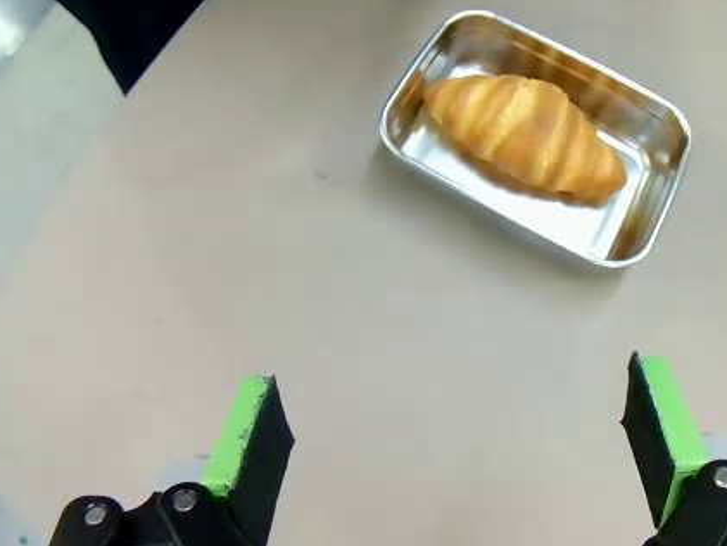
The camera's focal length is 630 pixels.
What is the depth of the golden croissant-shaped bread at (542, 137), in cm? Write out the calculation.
True span ~ 14.5 cm
Edge pixels: (429, 89), (624, 172)
Span in the image = sqrt((624 - 429)**2 + (172 - 89)**2) = 212 px
Distance = focal length * true span / span in the image = 630 * 14.5 / 212 = 43.1 cm
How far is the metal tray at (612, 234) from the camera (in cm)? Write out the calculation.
True span ~ 19.2 cm
Edge pixels: (410, 68), (669, 203)
Span in the image = sqrt((669 - 410)**2 + (203 - 68)**2) = 292 px
Distance = focal length * true span / span in the image = 630 * 19.2 / 292 = 41.4 cm
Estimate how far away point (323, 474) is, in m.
0.354
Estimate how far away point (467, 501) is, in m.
0.354
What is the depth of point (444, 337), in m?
0.390
